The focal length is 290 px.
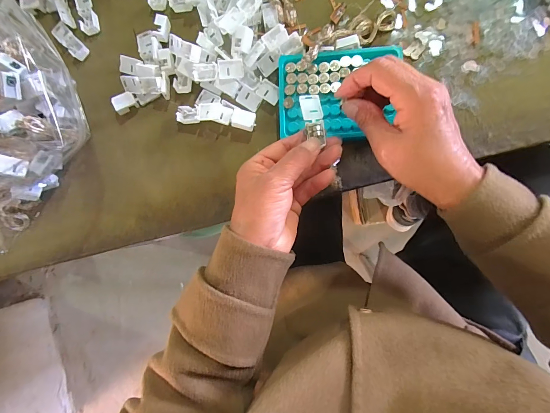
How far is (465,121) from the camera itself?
1.022ft

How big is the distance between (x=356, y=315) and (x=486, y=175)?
152 mm

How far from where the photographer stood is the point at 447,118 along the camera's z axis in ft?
0.717

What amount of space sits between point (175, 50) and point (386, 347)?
0.371 m

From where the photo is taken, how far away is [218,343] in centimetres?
23.9

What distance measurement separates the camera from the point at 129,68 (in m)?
0.348

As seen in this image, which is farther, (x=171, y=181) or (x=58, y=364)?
(x=58, y=364)

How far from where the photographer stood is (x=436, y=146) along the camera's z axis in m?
0.220

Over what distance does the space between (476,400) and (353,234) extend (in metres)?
0.843

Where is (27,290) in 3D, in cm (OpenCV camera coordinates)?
(-95.2, 32.2, 112.3)

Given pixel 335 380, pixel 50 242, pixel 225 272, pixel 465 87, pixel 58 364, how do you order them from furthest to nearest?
1. pixel 58 364
2. pixel 50 242
3. pixel 465 87
4. pixel 225 272
5. pixel 335 380

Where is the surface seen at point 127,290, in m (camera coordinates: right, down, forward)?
(-0.539, 0.308, 1.067)

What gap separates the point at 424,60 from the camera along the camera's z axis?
0.318 meters

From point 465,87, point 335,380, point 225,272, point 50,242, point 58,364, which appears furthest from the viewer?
point 58,364

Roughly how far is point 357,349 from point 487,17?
0.355 meters

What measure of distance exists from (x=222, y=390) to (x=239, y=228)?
144mm

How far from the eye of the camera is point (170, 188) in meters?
0.344

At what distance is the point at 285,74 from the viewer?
315mm

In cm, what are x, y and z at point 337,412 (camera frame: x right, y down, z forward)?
(4.3, 14.1, 20.1)

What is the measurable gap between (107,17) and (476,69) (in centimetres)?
43.1

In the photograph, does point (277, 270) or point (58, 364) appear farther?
point (58, 364)

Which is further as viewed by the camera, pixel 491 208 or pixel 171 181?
pixel 171 181

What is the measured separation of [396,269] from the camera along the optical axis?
36.6 cm
